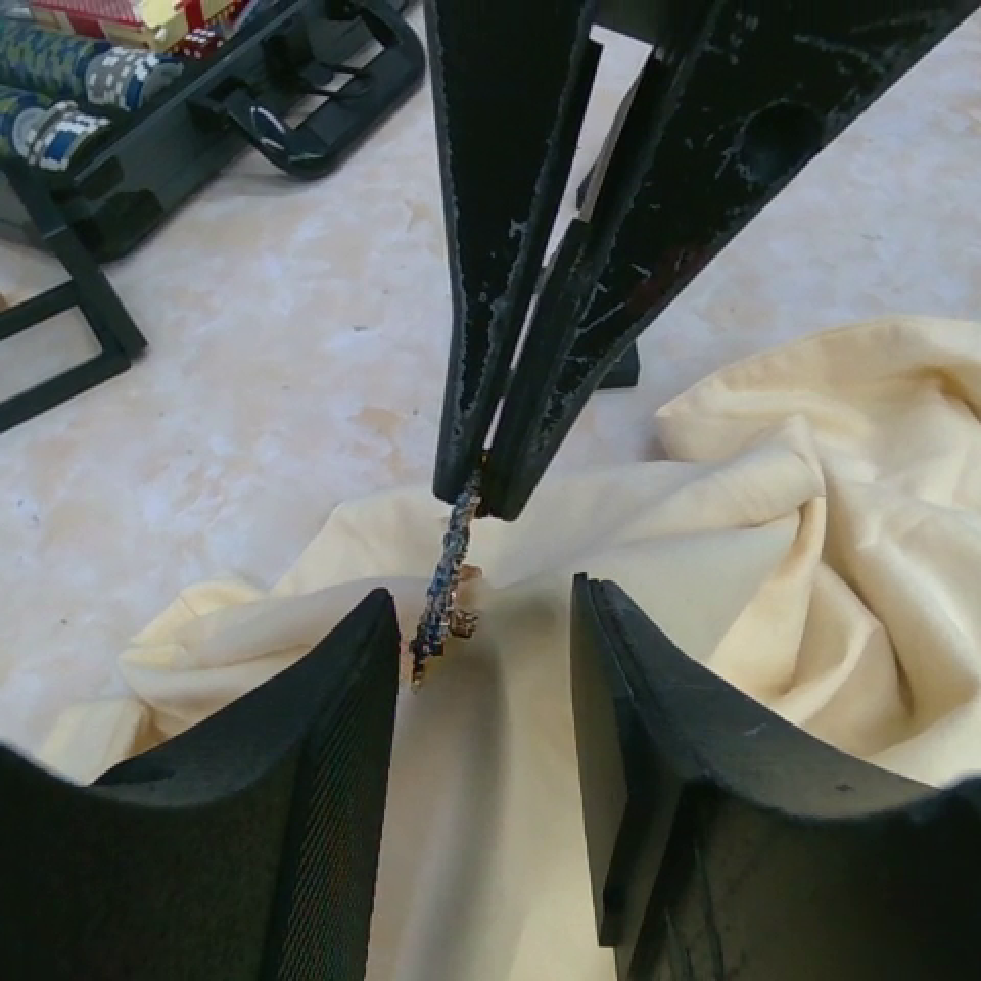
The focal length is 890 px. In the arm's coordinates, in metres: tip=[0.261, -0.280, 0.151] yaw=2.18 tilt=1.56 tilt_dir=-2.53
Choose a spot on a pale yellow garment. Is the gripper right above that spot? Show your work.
Pale yellow garment: at (838, 511)
Going straight down, the gripper lands at: (562, 854)
Offset right in the image ≈ 0.096 m
Offset up in the image ≈ 0.098 m
Image right, in the arm's axes = (cos(yaw), sin(yaw)) = (cos(2.18), sin(2.18)) = (-0.572, 0.820)
Image up, in the arm's axes = (-sin(yaw), cos(yaw)) = (-0.820, -0.572)
Move = offset right * image right + offset up * image up = 0.096 * (-0.572, 0.820) + 0.098 * (-0.820, -0.572) = (-0.135, 0.023) m
Goal = tip + move = (0.261, -0.280) + (-0.135, 0.023) = (0.126, -0.257) m
Length of the move = sqrt((-0.135)^2 + 0.023^2) = 0.137 m
Lined up (within 0.02 m)? 0.137 >= 0.02, so no
